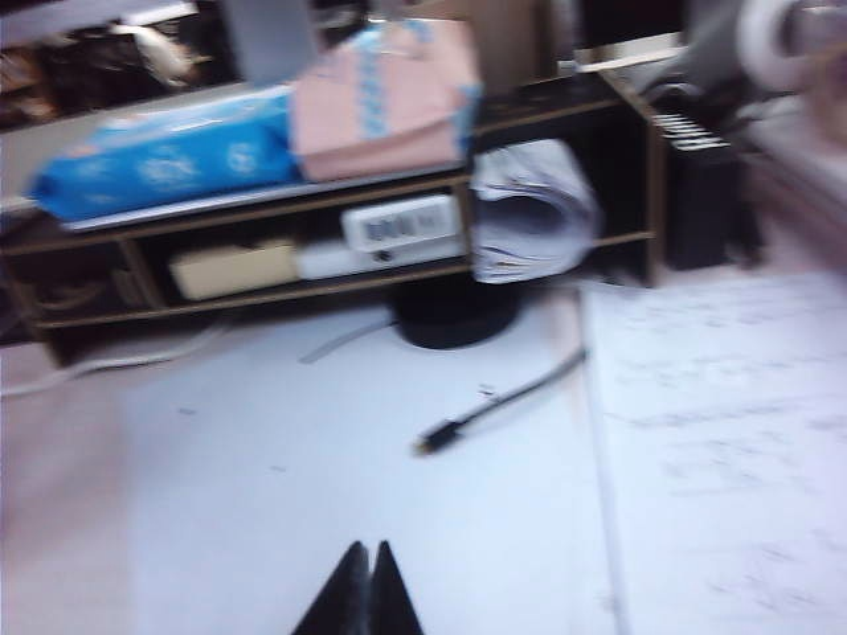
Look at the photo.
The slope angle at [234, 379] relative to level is 1 degree.
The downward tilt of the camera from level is 31 degrees.
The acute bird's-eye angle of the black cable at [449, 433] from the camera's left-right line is 32 degrees.
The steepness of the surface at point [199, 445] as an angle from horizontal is 0 degrees.
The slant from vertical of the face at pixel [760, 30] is 13 degrees.
